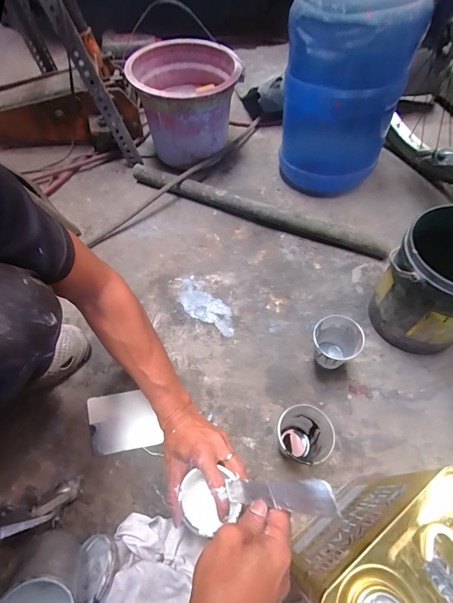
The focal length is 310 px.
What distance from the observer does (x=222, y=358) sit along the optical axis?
59.0 cm

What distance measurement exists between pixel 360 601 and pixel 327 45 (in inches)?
30.62

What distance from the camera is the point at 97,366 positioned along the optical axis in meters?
0.588

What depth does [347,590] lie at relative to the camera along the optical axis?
227mm

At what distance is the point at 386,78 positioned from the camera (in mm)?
590

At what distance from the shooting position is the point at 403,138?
87.0cm

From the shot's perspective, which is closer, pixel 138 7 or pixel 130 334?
pixel 130 334

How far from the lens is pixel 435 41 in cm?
57.1

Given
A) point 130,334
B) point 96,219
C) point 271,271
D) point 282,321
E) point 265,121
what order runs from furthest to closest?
1. point 265,121
2. point 96,219
3. point 271,271
4. point 282,321
5. point 130,334

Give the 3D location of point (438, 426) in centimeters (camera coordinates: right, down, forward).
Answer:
(34.5, 20.4, 50.4)

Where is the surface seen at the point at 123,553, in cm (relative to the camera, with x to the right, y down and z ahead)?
(-13.9, 34.0, 41.8)

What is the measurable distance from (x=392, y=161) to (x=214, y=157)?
1.651 feet

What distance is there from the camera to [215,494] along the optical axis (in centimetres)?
35.8

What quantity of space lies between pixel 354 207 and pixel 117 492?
79.2 cm

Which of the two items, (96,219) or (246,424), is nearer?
(246,424)

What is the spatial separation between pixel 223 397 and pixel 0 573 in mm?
384

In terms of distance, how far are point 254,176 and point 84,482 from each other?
2.649ft

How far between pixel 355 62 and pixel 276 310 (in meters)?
0.491

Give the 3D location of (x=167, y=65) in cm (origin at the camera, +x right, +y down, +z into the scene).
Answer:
(-16.0, -64.3, 84.4)

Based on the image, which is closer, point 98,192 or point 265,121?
point 98,192

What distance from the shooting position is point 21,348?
0.852 ft

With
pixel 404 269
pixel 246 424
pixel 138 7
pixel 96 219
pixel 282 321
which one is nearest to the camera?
pixel 404 269

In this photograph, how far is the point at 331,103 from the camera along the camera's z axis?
650 mm
